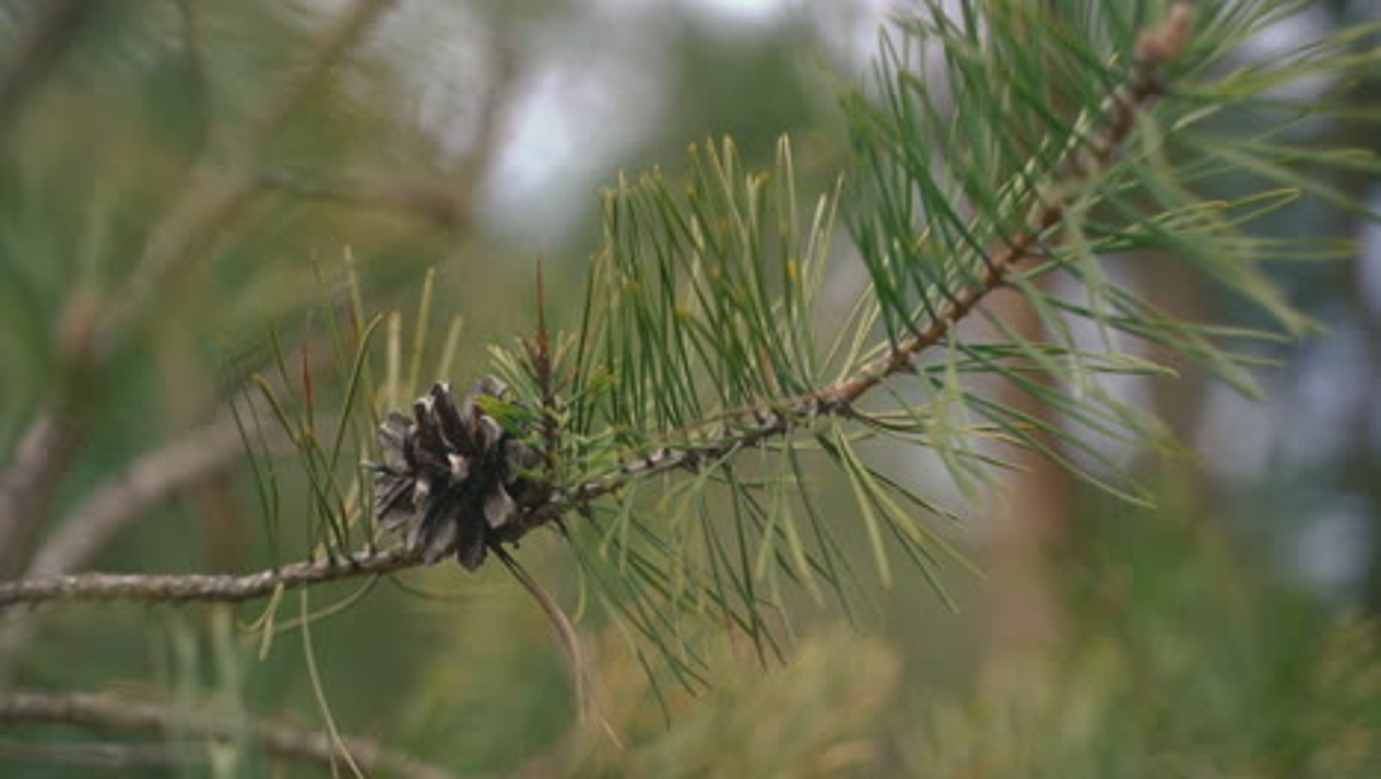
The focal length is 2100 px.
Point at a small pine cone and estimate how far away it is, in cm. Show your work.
Pixel: (450, 473)
Edges: (435, 562), (476, 382)
Span in pixels = sqrt((476 - 435)^2 + (562 - 382)^2) = 185 px
Physical span ≈ 4.0 cm
Distance = focal length * physical span / span in pixels = 2100 * 4.0 / 185 = 45.4 cm
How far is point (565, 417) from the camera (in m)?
0.457
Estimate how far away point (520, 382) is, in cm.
46.6
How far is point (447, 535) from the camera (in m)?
0.445
